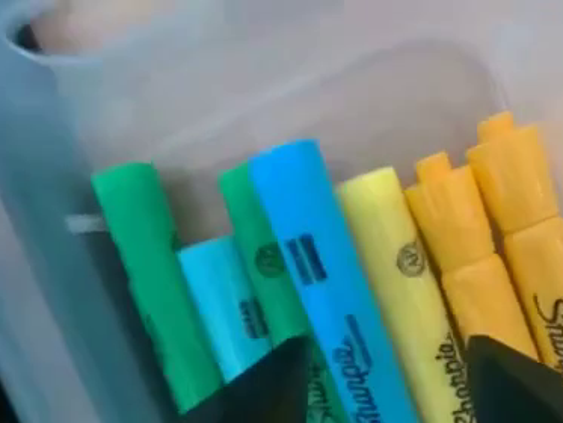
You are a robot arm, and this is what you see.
(1) From the camera's view, is the claim 'the yellow marker at <506, 157> is not left of the light-blue highlighter marker at <289, 172>' mistaken?
Solution: No.
(2) With zero at the image's left edge, would a horizontal ruler reading at the yellow marker at <506, 157> exceed one at the light-blue highlighter marker at <289, 172>?
Solution: Yes.
